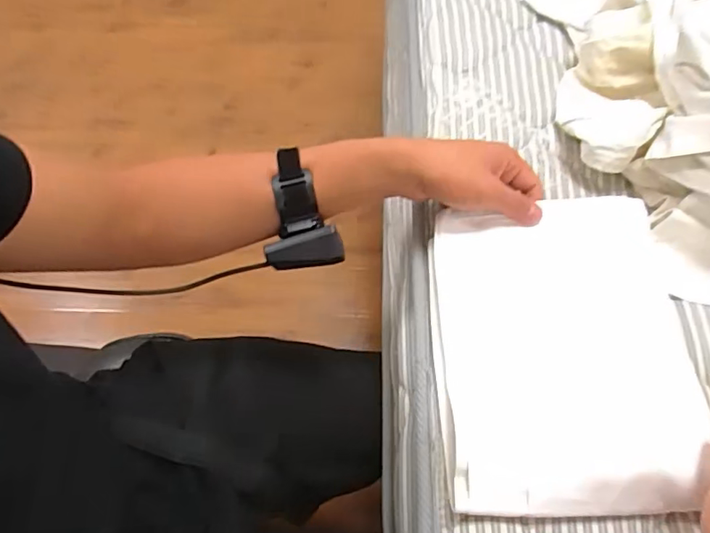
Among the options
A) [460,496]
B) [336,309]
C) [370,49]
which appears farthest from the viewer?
[370,49]

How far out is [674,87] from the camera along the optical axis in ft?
1.758

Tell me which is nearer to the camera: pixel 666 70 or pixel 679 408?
pixel 679 408

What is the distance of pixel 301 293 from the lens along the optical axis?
139.1 cm

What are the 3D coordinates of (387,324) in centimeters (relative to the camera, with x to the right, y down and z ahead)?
(4.2, 7.9, 69.8)

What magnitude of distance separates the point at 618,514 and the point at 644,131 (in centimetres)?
34.6

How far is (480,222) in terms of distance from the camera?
507 millimetres

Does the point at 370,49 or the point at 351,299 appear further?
the point at 370,49

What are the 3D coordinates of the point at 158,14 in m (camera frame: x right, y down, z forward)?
(-0.734, -0.931, 1.996)

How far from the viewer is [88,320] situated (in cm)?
129.9

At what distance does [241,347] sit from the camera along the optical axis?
642 mm

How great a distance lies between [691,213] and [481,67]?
0.894ft

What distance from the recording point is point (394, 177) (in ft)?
1.574

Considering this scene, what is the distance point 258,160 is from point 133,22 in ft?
5.902

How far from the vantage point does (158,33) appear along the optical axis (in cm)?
185.6

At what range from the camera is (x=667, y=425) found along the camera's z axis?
41.6 cm

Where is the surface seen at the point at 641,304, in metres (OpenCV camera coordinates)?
(0.253, 0.035, 0.478)

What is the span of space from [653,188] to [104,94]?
1.849 m

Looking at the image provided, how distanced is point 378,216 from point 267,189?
0.913 metres

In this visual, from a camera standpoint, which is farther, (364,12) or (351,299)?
(364,12)

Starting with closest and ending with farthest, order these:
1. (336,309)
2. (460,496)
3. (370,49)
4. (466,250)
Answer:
1. (460,496)
2. (466,250)
3. (336,309)
4. (370,49)

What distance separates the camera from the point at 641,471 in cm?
39.1

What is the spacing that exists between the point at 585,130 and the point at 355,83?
134.1 cm
